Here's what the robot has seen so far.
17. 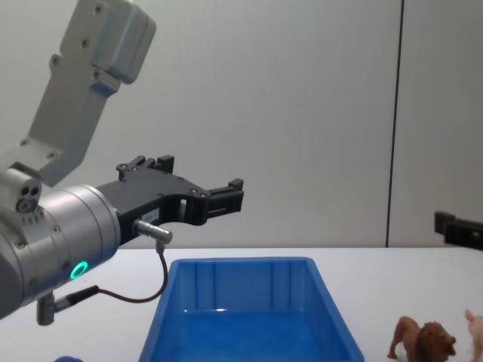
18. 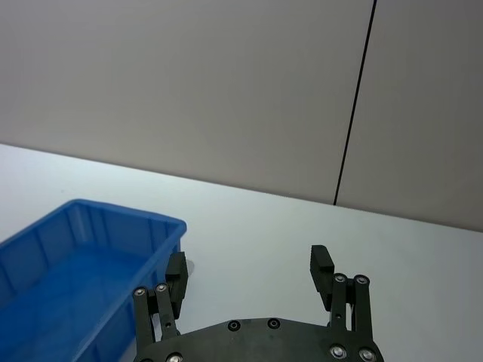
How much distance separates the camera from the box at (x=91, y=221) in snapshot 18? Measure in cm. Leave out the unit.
41.2
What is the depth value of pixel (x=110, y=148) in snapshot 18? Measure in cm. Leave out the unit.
67.8
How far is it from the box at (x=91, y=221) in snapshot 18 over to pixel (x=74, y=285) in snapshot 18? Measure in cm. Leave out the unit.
8.7
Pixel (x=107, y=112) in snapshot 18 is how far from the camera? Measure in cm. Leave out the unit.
63.8
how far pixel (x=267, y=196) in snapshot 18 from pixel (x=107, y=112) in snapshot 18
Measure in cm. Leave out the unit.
38.9
